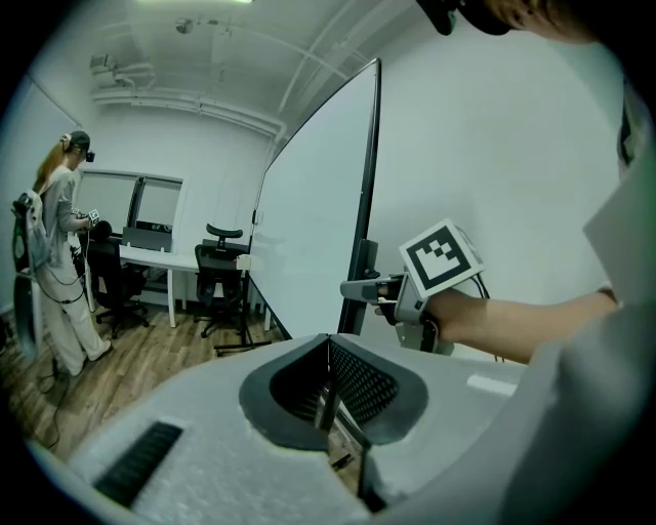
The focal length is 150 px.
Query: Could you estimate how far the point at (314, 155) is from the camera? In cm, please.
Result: around 46.2 cm
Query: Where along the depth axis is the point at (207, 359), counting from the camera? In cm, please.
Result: around 104.5 cm
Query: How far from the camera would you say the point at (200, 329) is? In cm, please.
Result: around 140.2 cm
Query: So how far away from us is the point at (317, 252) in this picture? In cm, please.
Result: around 37.1 cm
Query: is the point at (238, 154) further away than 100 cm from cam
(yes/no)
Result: yes
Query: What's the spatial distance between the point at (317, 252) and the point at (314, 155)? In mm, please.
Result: around 349 mm
